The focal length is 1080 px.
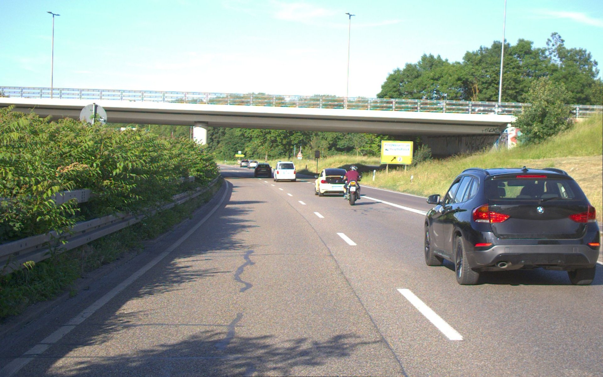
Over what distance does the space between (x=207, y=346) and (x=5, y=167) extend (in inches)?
149

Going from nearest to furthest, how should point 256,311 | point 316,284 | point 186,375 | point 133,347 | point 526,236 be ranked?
point 186,375 → point 133,347 → point 256,311 → point 526,236 → point 316,284

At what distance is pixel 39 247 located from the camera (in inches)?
454

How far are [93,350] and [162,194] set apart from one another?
12.2m

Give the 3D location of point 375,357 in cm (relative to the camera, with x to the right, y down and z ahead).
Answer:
(63, 141, 885)

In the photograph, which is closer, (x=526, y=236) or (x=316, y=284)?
(x=526, y=236)

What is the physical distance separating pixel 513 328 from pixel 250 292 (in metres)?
3.78

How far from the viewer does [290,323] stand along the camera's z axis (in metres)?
10.6

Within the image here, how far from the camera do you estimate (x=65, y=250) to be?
12.4m

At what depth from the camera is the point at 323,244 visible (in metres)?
21.5

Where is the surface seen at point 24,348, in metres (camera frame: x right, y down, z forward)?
(-2.31, 1.37, 9.07)

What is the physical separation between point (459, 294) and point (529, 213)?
4.44 feet

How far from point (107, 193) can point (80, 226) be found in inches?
172

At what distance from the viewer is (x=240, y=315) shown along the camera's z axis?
36.7 feet

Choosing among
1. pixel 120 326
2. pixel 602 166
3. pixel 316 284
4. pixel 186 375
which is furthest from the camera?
pixel 602 166

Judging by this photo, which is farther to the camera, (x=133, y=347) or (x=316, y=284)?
(x=316, y=284)

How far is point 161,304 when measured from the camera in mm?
12083

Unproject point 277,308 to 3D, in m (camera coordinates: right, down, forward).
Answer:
(-0.25, 1.35, 11.86)

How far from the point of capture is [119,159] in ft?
54.9

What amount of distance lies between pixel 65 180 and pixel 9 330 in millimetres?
3961

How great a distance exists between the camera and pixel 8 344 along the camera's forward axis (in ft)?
30.4

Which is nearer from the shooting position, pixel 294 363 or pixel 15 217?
pixel 294 363

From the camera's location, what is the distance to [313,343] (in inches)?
372
